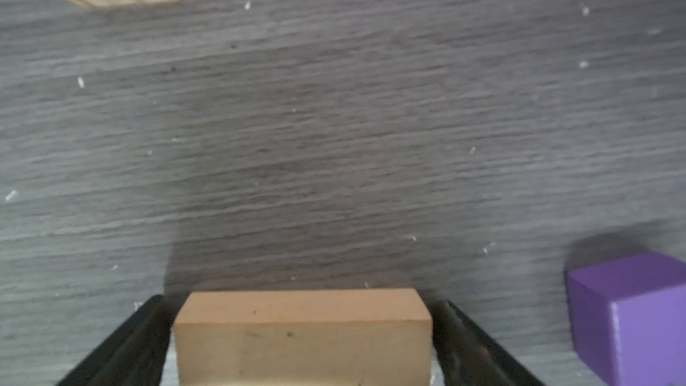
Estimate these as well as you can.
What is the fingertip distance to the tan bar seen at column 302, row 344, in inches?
From the end effector fingertips to the tan bar seen at column 302, row 344 it is 0.5 in.
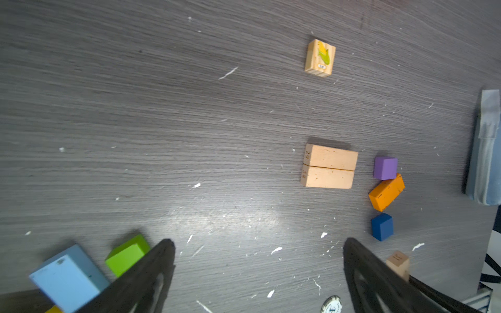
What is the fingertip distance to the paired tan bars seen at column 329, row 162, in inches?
From the end effector fingertips to the paired tan bars seen at column 329, row 162 it is 6.5 in.
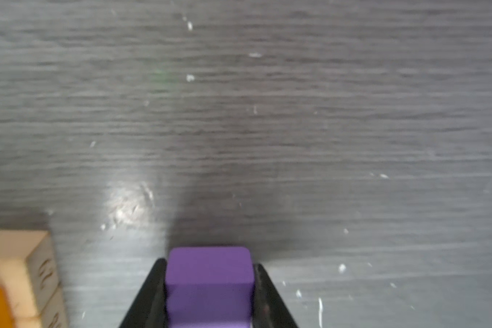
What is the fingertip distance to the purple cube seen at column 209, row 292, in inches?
From the end effector fingertips to the purple cube seen at column 209, row 292 it is 0.6 in.
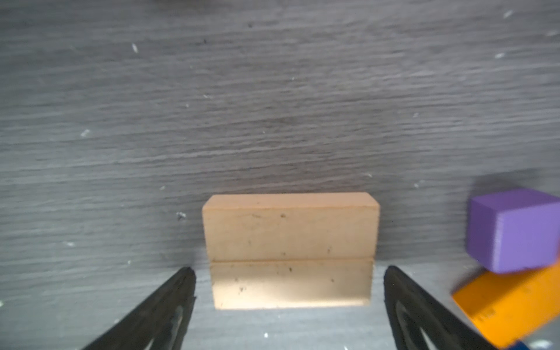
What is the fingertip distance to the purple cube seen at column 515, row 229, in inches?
From the end effector fingertips to the purple cube seen at column 515, row 229 it is 4.1 in.
